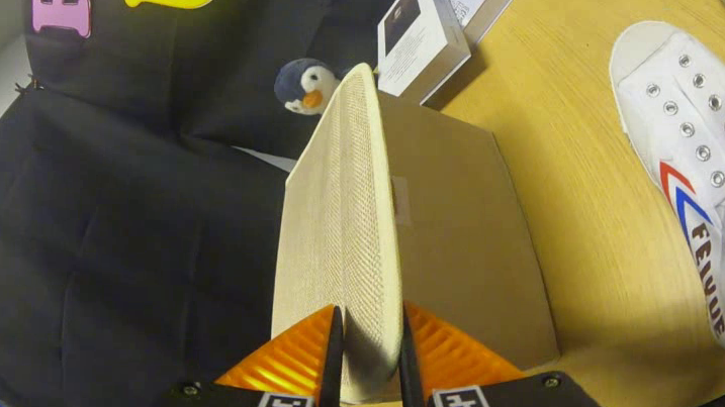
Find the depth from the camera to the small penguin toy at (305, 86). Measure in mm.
491mm
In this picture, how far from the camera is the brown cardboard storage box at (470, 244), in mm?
221mm
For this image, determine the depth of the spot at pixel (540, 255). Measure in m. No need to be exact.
0.26m
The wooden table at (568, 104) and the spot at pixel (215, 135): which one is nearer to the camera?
the wooden table at (568, 104)
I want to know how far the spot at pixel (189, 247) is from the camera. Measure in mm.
872mm
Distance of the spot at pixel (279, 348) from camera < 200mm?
yes
